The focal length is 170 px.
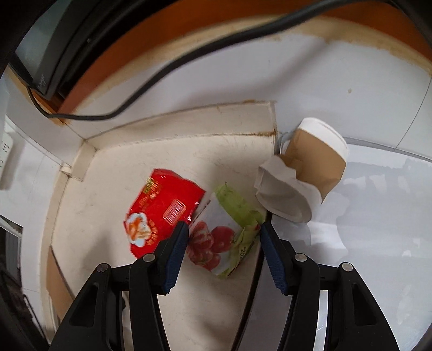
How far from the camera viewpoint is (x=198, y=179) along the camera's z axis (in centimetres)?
18.2

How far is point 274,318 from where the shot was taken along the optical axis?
0.337ft

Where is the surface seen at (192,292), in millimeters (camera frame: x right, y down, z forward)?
(-27, 98, 133)

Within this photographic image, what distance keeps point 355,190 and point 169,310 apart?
0.219 m

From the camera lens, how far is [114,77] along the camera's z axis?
0.377ft

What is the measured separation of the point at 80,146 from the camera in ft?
0.856

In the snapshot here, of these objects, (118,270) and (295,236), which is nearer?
(118,270)

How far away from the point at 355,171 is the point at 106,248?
32.8 cm

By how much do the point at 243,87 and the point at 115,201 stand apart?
0.231 meters

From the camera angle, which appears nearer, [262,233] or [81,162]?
[262,233]

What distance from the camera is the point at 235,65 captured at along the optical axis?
0.330 ft

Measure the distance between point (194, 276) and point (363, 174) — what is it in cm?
19.5

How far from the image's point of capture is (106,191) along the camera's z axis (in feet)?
0.791

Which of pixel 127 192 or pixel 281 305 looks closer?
pixel 281 305

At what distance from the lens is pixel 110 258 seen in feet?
0.589

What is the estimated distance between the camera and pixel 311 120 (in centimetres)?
12.8

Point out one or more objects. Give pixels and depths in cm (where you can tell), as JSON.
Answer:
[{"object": "red packet", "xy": [165, 210], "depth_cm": 15.2}, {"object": "dark screen-like panel", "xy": [54, 40]}, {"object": "black cable", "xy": [165, 69]}, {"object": "orange wooden strip", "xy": [162, 35]}, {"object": "green wrapper", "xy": [224, 243], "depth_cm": 12.4}]

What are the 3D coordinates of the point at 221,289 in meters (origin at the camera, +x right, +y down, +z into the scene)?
(0.001, 0.090, 0.127)
